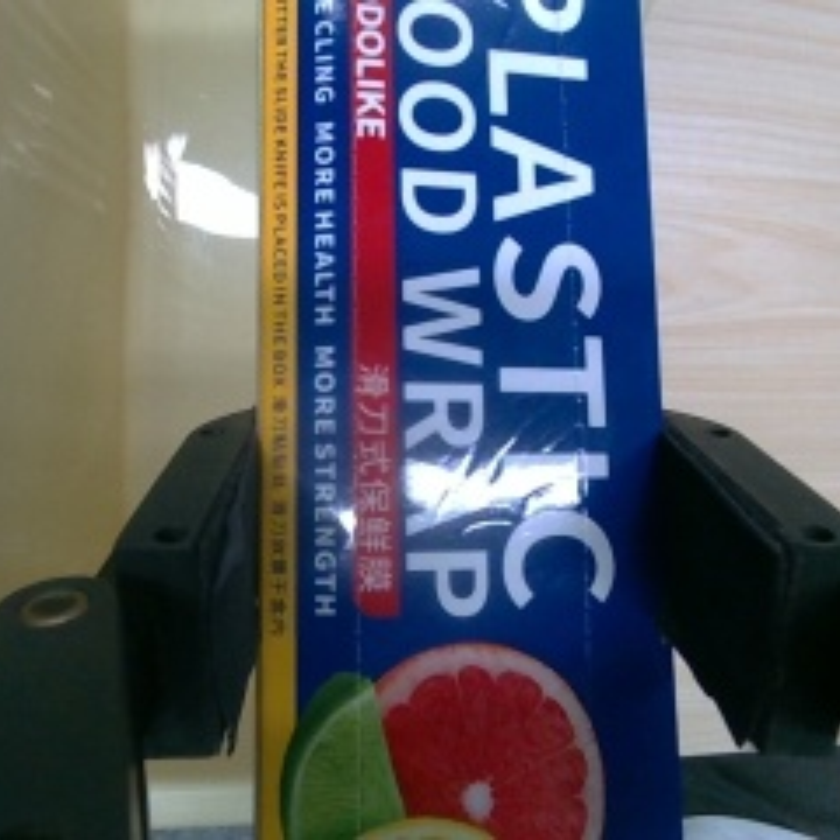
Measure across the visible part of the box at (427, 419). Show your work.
Actual size ≈ 5.1 cm
Endpoints: (260, 419), (659, 419)
Size in the image = 659 - 260 = 399 px
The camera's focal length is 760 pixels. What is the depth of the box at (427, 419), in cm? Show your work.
Distance = focal length × actual size / size in the image = 760 × 5.1 / 399 = 9.7 cm
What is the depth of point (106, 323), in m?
0.295
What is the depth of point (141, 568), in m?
0.070
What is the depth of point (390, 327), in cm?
9.4
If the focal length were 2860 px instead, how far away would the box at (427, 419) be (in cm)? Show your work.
Distance = focal length × actual size / size in the image = 2860 × 5.1 / 399 = 36.6 cm
